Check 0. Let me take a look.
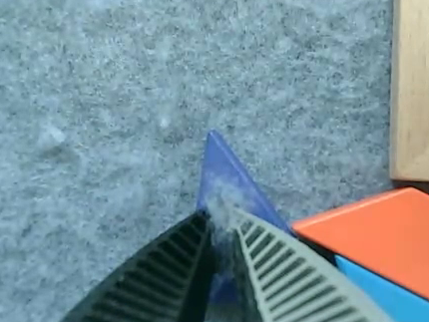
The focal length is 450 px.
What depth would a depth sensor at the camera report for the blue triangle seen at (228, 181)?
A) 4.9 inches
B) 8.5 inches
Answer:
A
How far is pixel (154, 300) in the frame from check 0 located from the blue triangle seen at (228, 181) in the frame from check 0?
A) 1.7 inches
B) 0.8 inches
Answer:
A
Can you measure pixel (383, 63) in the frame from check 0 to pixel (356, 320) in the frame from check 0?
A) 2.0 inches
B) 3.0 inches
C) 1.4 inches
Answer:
B
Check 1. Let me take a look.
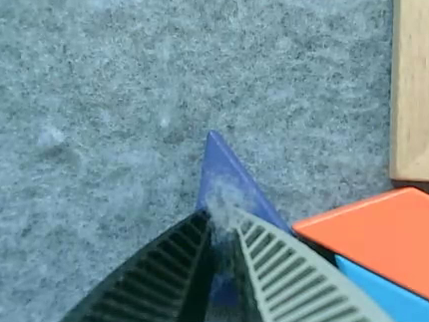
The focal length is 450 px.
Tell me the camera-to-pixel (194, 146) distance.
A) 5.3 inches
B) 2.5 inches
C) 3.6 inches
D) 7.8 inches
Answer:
A
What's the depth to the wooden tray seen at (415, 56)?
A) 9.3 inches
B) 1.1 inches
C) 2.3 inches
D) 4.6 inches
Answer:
D
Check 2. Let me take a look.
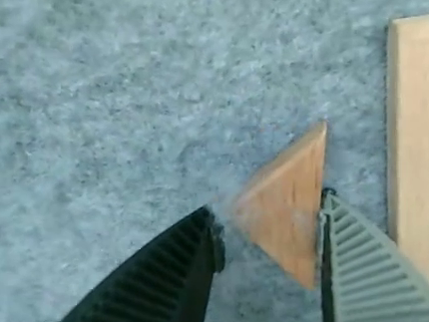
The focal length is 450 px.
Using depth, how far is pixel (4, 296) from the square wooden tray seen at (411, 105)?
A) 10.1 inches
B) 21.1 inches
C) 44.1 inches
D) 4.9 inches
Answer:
D
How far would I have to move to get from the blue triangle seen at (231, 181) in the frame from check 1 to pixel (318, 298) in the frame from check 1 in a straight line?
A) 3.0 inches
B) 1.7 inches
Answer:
B
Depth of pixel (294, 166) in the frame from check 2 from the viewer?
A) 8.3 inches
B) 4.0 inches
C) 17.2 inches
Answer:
B
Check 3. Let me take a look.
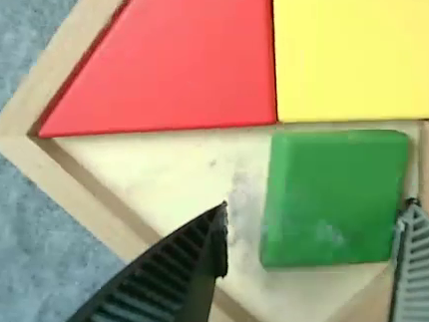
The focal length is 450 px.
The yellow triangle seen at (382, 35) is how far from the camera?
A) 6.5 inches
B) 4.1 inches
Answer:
B
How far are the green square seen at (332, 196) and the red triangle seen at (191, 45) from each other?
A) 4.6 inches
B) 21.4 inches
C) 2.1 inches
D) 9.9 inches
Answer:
C
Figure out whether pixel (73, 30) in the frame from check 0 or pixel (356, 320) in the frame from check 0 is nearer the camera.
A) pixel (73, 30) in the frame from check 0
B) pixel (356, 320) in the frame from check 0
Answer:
B
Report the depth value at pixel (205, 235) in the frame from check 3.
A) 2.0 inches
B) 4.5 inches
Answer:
B
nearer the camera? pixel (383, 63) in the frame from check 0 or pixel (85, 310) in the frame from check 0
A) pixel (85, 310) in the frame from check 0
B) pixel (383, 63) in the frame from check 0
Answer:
A
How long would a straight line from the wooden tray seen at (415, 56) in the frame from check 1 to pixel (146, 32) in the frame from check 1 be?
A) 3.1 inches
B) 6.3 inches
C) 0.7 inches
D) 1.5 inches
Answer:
A
